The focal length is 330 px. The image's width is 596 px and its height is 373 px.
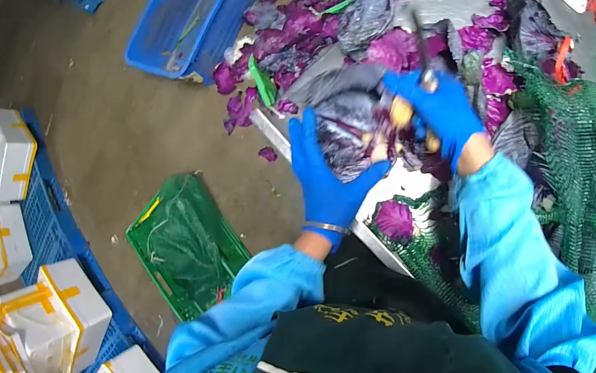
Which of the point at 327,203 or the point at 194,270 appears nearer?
the point at 327,203

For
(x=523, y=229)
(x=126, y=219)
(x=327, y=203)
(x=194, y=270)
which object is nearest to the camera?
(x=523, y=229)

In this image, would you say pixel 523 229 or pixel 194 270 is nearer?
pixel 523 229

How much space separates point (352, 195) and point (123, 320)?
1.861 metres

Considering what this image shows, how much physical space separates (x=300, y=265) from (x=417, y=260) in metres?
0.225

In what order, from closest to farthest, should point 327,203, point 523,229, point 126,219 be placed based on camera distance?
point 523,229 → point 327,203 → point 126,219

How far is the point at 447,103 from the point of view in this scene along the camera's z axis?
12.86 inches

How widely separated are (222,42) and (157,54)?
0.347m

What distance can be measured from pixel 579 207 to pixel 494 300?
22.0cm

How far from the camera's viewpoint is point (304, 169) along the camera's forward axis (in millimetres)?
422

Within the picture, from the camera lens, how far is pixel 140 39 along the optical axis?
1.312 m

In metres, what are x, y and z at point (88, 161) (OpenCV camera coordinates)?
(-1.366, -0.167, 1.826)

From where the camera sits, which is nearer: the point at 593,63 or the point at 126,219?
the point at 593,63

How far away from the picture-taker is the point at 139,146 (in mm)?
1675

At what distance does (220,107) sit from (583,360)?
1.510 m

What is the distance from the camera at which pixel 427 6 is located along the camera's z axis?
0.496 metres

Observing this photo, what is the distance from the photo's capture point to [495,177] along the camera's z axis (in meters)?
0.288

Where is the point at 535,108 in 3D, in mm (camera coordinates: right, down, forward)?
(337, -120, 381)

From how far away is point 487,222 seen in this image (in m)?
0.296

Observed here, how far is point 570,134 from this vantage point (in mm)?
335

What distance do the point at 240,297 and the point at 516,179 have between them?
345mm

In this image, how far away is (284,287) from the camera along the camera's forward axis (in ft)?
1.198

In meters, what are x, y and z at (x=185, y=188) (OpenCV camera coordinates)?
(-0.464, 0.007, 1.307)
